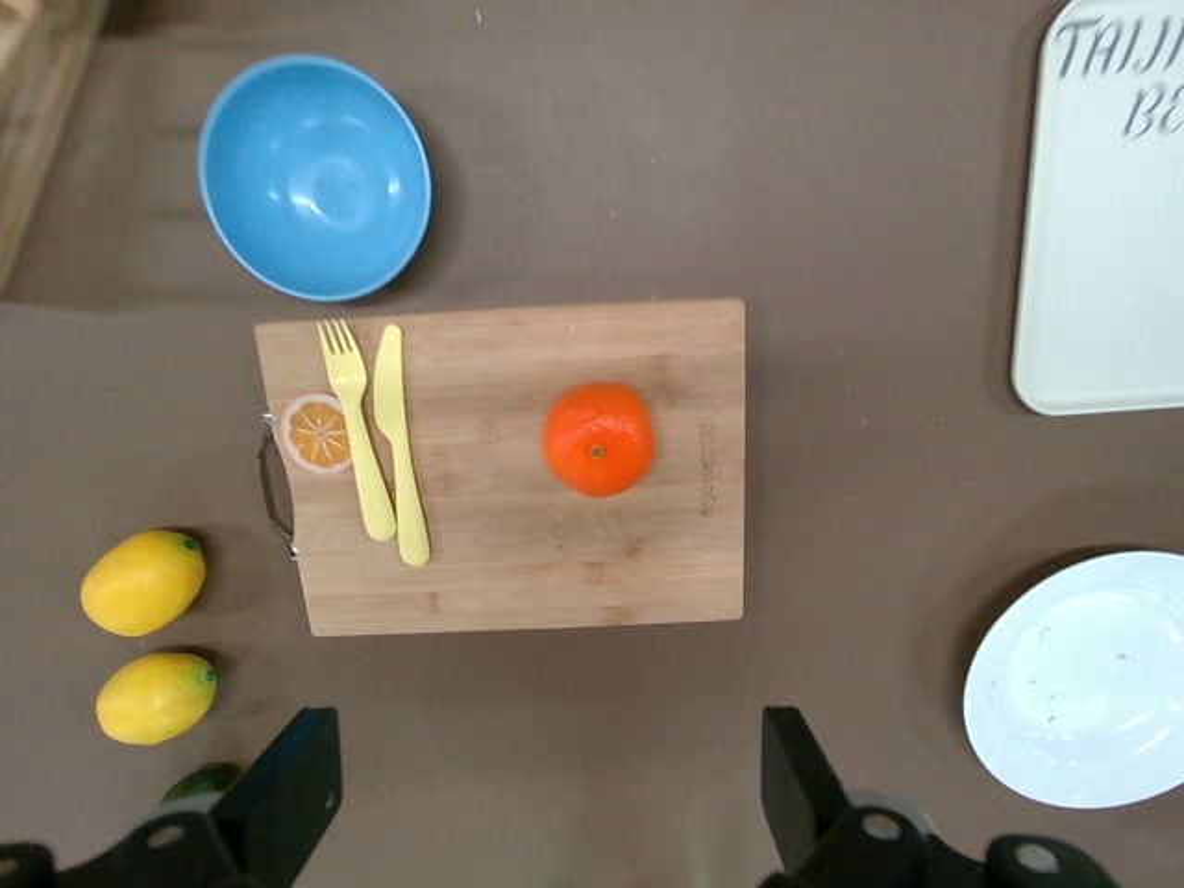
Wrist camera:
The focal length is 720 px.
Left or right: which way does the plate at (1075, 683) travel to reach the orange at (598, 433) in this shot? left
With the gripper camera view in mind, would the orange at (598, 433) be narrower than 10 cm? yes
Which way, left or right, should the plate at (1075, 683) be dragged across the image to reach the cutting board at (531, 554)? left
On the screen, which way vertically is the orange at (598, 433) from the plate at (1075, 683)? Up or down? up
